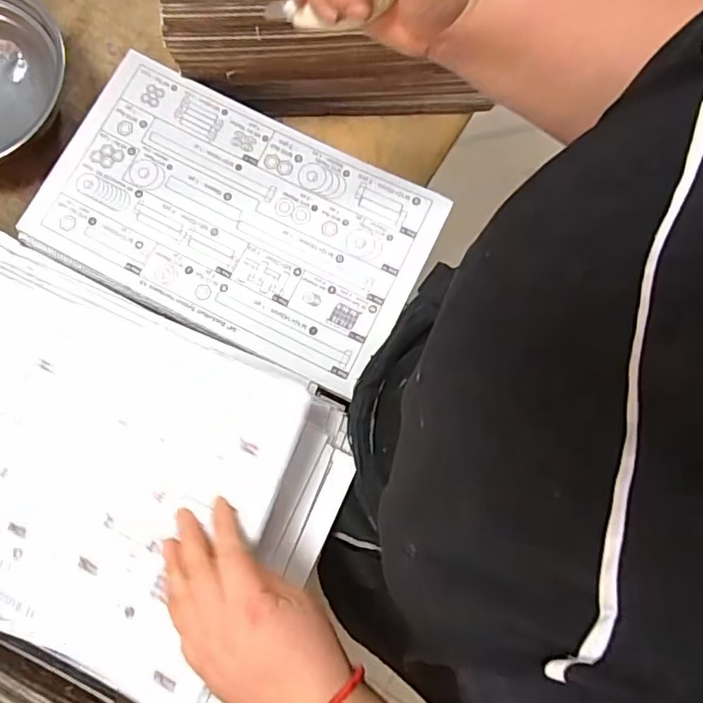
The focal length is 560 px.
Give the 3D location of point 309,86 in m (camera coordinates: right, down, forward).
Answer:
(-0.055, -0.314, 0.650)

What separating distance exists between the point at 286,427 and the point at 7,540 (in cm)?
23.8

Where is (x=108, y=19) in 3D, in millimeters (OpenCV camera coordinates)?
(-338, -460, 704)

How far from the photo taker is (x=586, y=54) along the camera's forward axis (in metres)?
0.383

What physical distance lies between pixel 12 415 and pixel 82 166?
288 millimetres

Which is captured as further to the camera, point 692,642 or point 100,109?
point 100,109

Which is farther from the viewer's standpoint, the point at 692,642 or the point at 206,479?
the point at 206,479

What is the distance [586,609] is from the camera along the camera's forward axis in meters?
0.192

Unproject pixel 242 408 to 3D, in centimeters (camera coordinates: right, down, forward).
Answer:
(-8.5, 4.2, 41.0)

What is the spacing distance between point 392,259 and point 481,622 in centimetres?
42.7

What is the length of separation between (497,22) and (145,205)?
0.372 m

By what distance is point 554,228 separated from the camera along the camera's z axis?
0.263 metres

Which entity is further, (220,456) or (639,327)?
(220,456)

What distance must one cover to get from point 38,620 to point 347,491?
26.4 centimetres

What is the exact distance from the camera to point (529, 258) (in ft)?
0.866

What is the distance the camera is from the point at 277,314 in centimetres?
57.2

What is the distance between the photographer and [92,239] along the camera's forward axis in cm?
54.7

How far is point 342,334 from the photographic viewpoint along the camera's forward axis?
57.6 cm

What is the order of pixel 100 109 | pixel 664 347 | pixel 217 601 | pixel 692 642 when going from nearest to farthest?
pixel 692 642 → pixel 664 347 → pixel 217 601 → pixel 100 109

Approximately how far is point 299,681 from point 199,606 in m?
0.073

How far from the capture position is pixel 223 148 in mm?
592

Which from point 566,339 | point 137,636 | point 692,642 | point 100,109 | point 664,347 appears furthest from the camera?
point 100,109

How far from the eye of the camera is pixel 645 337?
0.692 ft
